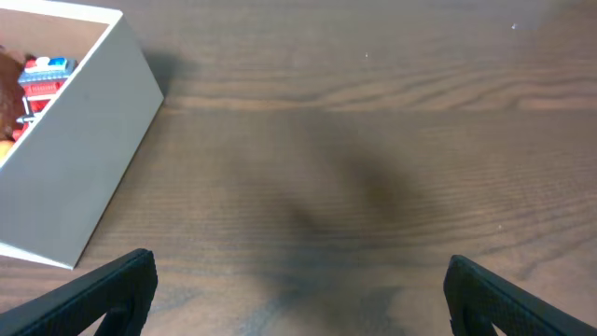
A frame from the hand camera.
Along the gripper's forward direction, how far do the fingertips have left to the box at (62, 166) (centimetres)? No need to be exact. 12
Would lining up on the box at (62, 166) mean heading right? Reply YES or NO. NO.
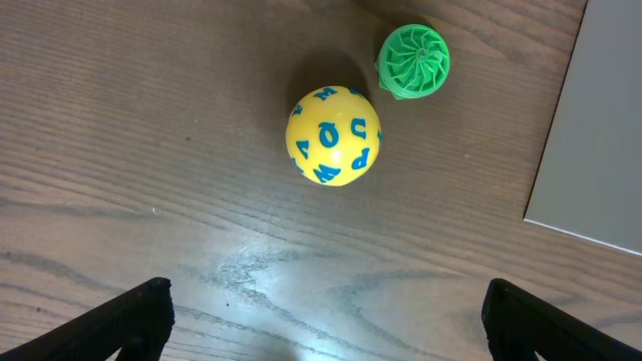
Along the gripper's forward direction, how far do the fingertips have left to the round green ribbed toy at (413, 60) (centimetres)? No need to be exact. 17
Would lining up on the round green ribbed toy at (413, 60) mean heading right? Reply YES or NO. YES.
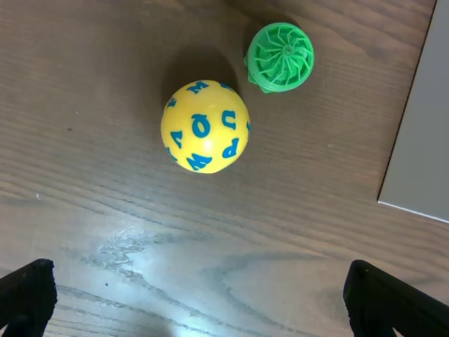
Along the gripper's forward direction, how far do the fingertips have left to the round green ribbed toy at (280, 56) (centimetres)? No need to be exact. 17
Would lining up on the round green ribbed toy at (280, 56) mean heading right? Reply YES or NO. YES.
